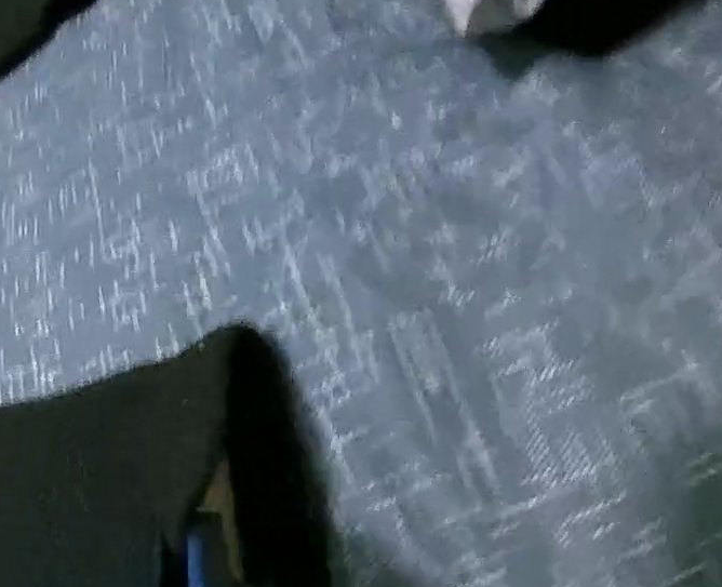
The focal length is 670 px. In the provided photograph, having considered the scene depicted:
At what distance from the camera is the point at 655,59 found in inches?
6.80

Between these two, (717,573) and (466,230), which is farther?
(466,230)

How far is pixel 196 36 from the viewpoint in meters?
0.24

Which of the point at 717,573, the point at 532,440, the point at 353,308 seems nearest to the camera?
the point at 717,573

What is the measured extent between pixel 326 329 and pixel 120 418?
63 millimetres

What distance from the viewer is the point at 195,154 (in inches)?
8.37

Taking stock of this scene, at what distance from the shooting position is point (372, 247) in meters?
0.17

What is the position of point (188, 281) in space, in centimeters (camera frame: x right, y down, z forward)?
(-5.0, -0.4, 18.8)

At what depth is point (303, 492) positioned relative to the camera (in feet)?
0.49

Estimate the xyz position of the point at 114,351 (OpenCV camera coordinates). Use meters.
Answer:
(-0.073, 0.017, 0.186)

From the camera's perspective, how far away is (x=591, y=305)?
0.488 feet

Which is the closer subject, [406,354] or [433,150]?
[406,354]

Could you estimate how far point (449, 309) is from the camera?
6.28 inches

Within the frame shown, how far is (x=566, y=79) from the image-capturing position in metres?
0.18

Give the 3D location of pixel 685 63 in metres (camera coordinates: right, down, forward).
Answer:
(0.098, -0.066, 0.169)

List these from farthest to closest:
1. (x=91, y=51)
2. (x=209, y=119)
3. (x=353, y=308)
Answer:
(x=91, y=51) > (x=209, y=119) > (x=353, y=308)

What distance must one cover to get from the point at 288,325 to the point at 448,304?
4.2 cm

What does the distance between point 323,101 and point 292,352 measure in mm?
84

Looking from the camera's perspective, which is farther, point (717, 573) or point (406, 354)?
point (406, 354)

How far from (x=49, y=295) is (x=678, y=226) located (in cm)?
19.2

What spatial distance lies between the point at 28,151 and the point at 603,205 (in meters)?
0.22

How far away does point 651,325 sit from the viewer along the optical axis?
0.14 metres

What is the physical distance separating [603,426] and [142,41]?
229mm
